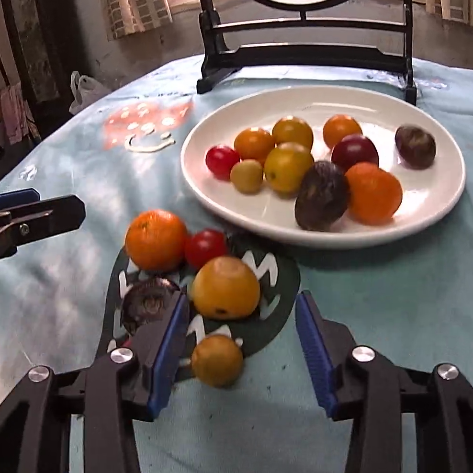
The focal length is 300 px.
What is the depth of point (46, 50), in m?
1.12
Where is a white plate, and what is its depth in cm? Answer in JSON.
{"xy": [432, 191], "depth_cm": 20.3}
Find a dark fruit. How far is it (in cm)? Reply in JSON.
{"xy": [323, 196], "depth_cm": 18.1}
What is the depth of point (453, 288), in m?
0.15
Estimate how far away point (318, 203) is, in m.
0.18
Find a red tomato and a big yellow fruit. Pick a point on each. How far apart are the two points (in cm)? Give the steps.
Red tomato: at (206, 245), depth: about 18.7 cm
Big yellow fruit: at (224, 288), depth: about 15.8 cm
Gap in the image plane: about 2.5 cm
Depth gap = 18.7 - 15.8 = 2.9 cm
Total distance = sqrt(gap in the image plane^2 + depth gap^2) = sqrt(2.5^2 + 2.9^2) = 3.8 cm
